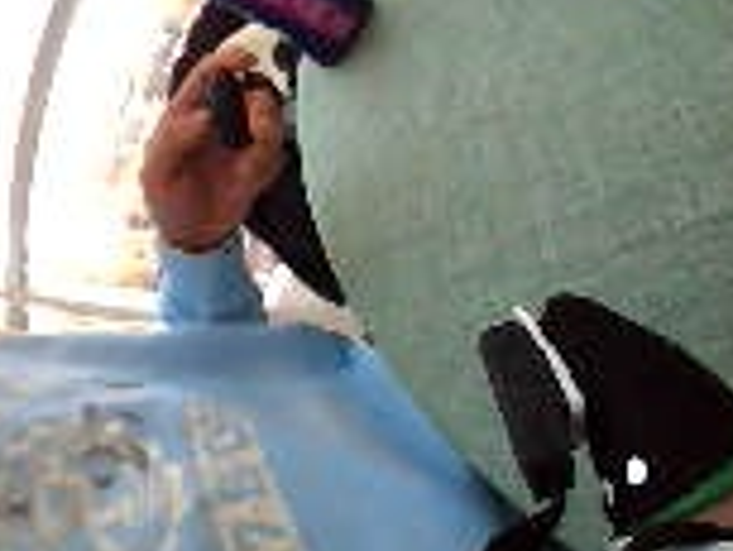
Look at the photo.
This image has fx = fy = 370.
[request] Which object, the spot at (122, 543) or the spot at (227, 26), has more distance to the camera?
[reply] the spot at (227, 26)
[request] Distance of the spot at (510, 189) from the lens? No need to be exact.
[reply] approx. 164 millimetres
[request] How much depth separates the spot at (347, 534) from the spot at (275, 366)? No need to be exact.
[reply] approx. 137 millimetres
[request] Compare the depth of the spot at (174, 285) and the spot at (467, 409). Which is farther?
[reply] the spot at (174, 285)
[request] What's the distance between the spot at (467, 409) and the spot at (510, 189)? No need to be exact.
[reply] approx. 111 millimetres
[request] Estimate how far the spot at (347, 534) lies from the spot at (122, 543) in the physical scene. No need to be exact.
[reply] approx. 120 millimetres
